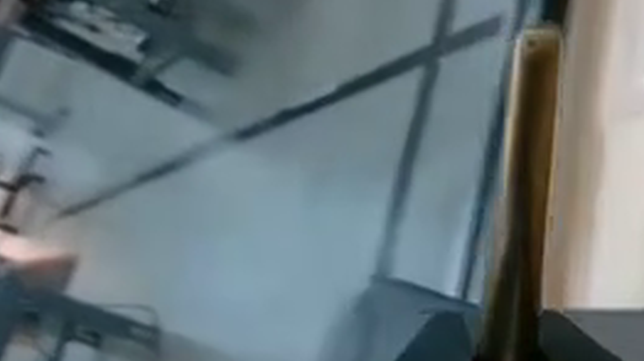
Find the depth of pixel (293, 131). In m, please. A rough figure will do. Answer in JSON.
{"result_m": 2.82}
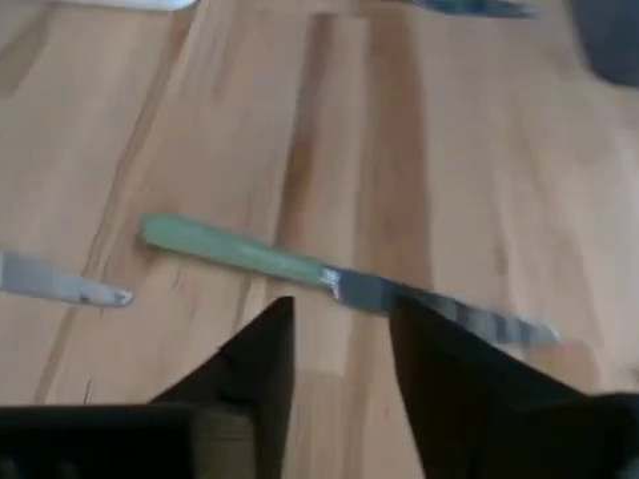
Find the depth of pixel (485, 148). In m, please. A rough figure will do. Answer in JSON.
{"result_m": 0.29}
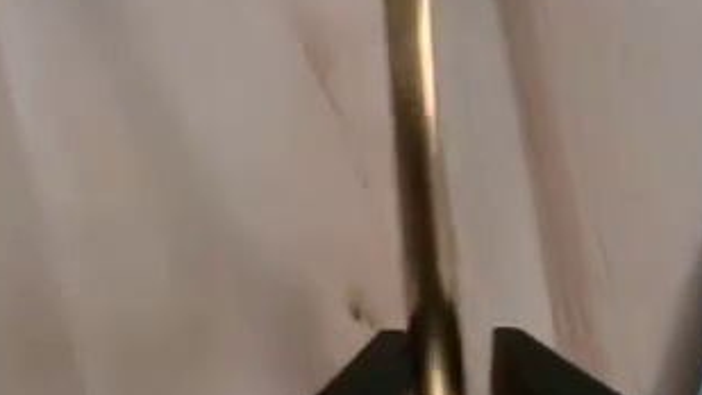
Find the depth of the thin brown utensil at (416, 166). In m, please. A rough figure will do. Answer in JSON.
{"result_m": 0.13}
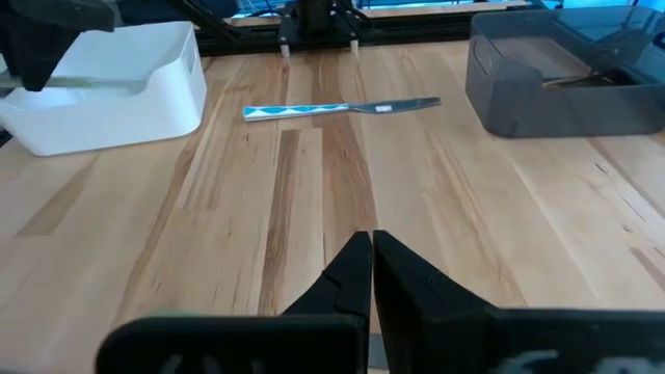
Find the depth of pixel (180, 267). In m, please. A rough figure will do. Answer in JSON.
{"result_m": 0.25}
